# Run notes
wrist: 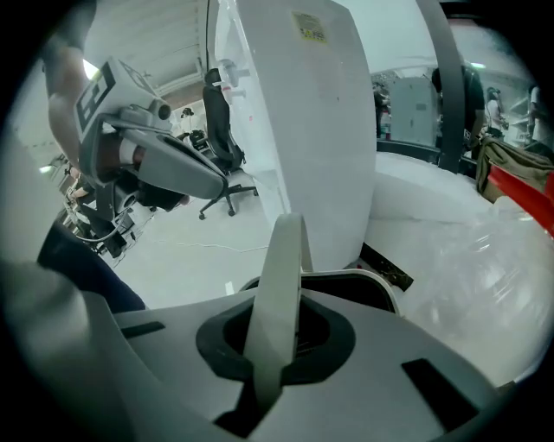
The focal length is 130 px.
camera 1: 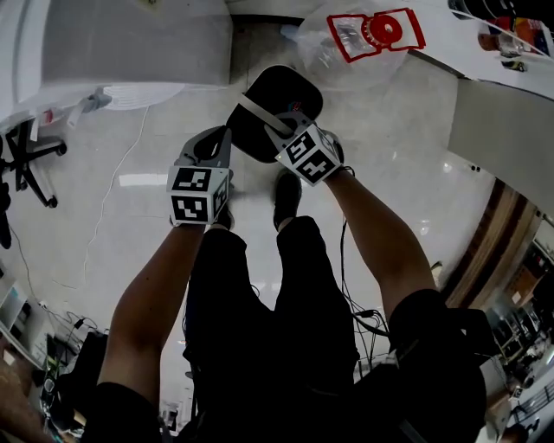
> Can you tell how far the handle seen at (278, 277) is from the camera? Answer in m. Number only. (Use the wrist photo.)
0.082
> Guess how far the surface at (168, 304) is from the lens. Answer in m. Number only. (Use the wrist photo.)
0.522
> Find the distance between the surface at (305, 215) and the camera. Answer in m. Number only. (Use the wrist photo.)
0.274
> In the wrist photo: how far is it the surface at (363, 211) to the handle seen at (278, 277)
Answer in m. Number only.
0.386
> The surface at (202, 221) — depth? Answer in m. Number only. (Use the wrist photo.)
1.210
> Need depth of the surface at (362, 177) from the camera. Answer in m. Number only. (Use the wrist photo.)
0.293
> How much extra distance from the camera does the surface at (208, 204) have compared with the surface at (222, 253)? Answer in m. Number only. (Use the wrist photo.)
0.494
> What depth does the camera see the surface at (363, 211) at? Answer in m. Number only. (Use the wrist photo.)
0.361
